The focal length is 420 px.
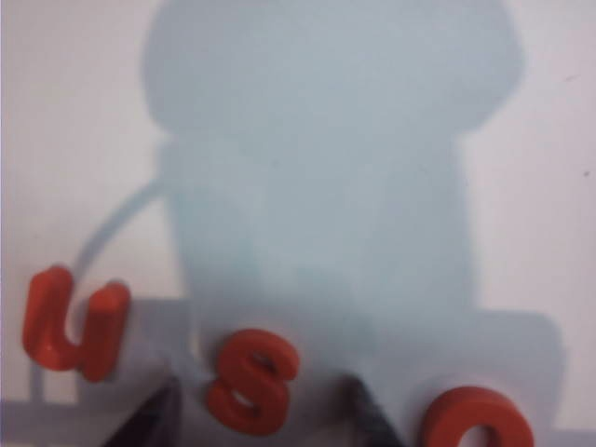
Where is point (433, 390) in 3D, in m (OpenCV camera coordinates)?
(0.029, 0.038, 0.096)

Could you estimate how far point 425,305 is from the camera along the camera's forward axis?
3.68 inches

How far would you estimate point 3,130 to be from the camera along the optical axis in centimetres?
9.6

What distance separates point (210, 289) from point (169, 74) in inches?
1.88

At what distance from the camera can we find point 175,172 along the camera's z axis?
0.09 metres

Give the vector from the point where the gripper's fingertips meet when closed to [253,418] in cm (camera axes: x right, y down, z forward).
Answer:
(-0.2, 0.7, 0.1)

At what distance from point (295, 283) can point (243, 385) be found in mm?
25

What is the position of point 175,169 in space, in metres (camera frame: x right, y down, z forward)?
(-0.028, -0.012, 0.094)

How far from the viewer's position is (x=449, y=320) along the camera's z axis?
9.4 centimetres

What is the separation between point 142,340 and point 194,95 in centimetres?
5.7

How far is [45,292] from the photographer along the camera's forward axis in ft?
0.32

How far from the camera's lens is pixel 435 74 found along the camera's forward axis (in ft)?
0.28

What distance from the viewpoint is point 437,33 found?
0.282 feet

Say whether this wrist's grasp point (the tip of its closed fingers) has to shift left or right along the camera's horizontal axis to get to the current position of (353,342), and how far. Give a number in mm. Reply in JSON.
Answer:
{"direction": "right", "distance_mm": 20}

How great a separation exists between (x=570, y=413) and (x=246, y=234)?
8.2 cm

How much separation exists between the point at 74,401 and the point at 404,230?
3.50 inches

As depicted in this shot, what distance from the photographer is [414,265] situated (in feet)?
0.30

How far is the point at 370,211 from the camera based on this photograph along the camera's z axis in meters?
0.09

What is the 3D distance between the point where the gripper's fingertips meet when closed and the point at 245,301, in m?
0.02

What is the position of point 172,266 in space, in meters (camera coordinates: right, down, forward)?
(-0.030, 0.010, 0.097)

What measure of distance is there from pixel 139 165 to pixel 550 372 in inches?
4.00
